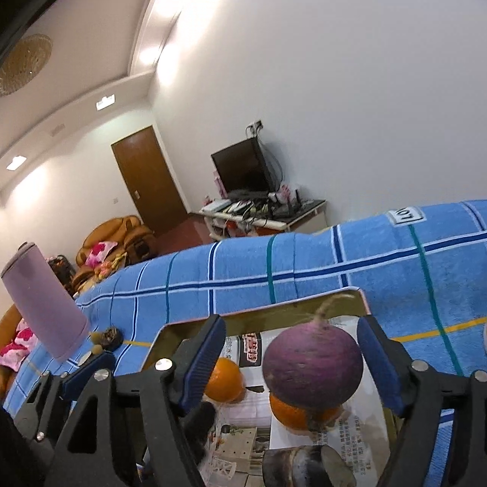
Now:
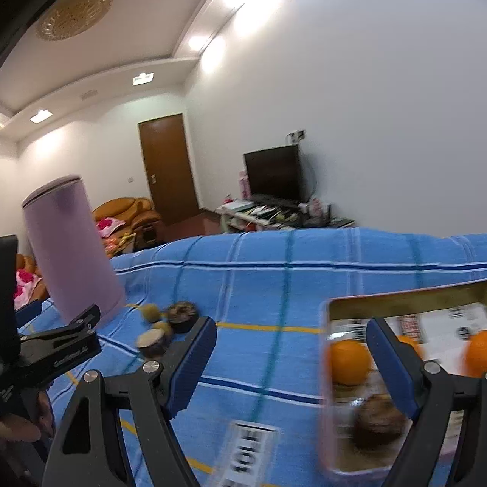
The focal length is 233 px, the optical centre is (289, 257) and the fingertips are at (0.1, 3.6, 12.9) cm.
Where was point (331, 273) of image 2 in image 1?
[195, 292]
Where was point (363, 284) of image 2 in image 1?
[216, 301]
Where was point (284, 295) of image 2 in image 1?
[167, 316]
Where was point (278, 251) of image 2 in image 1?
[163, 276]
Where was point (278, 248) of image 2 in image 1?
[163, 274]
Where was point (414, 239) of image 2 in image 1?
[273, 244]
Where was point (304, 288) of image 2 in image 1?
[177, 308]
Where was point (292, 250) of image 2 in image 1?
[171, 275]
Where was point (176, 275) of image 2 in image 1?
[109, 305]
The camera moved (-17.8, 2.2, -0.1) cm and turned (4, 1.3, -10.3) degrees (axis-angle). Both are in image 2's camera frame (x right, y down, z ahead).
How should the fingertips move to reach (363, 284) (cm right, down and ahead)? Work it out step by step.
Same point in image 1: (216, 301)
Lens distortion: small
Corrected for the turn = (216, 301) rotated by (-4, -1.3, 10.3) degrees = (201, 304)
Disparity in x = 201 - 363 = -162 px
Pixels from centre = 201 - 289 = -88 px
Depth = (focal length * move right - pixels from centre * move ahead) / disparity = (233 * (-17.8) - (-88) * (-0.1)) / (-162) = (-4147.4 - 8.8) / (-162) = -4156.2 / (-162) = 25.7 cm
Right of the camera: about 8.5 cm
Down from the camera: about 3.1 cm
Offset = (right, down, depth) - fingertips = (8.5, 3.1, 25.7) - (0.1, 3.6, 12.9) = (8.4, -0.5, 12.8) cm
Between the fingers? no
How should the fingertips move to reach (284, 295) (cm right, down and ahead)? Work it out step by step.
Same point in image 1: (167, 316)
Lens distortion: too large to triangulate
Estimated depth: about 26.6 cm
Right of the camera = (x - centre x) * depth / focal length = (284 - 289) * 26.6 / 233 = -0.6 cm
Down from the camera = (y - centre y) * depth / focal length = (295 - 257) * 26.6 / 233 = 4.3 cm
Offset = (right, down, depth) - fingertips = (-0.6, 4.3, 26.6) - (0.1, 3.6, 12.9) = (-0.7, 0.7, 13.7) cm
Between the fingers? no
